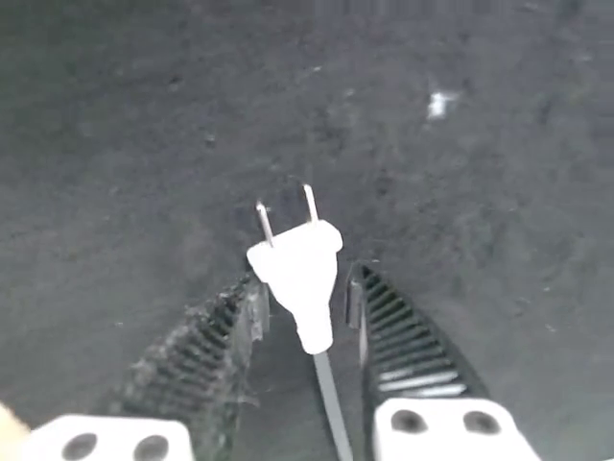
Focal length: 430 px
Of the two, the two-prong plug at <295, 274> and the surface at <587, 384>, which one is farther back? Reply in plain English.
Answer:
The surface at <587, 384>, I'd say.
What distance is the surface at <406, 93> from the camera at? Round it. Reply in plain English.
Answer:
Roughly 11 cm from the viewpoint.
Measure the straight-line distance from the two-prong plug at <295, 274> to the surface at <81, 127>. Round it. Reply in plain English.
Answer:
My estimate is 6 cm.
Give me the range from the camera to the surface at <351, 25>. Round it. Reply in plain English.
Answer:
Maybe 10 cm.
